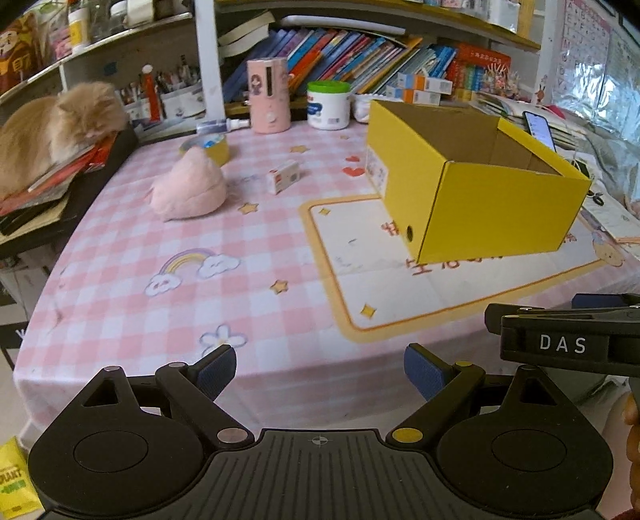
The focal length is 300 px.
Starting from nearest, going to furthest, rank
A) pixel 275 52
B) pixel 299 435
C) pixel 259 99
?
pixel 299 435
pixel 259 99
pixel 275 52

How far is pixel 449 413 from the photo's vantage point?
0.07m

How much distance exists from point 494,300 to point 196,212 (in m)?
0.35

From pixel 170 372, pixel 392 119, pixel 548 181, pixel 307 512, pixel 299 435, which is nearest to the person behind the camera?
pixel 307 512

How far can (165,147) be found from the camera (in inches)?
21.74

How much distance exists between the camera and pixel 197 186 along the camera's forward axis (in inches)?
12.24

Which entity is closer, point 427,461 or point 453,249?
point 427,461

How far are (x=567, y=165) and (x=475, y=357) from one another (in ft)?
0.93

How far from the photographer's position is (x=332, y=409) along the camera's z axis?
0.871 feet

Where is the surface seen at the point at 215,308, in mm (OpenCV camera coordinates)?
(-96, 29, 258)

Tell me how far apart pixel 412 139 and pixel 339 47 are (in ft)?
1.77

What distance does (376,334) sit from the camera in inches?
9.56

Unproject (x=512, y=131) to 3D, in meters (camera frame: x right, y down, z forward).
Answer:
(0.302, -0.229, 0.364)

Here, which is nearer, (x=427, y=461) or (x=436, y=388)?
(x=427, y=461)

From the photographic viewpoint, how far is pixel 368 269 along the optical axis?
294 millimetres

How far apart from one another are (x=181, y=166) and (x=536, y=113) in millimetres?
754

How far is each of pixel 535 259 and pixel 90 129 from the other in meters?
0.78

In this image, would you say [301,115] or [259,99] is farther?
[301,115]

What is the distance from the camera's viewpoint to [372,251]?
31.4 centimetres

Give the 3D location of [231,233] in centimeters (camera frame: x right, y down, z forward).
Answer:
(-10.4, -4.9, 33.1)

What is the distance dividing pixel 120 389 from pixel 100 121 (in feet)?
2.00

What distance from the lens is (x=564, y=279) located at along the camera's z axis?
28.9 cm

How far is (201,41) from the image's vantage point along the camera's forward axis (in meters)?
0.44
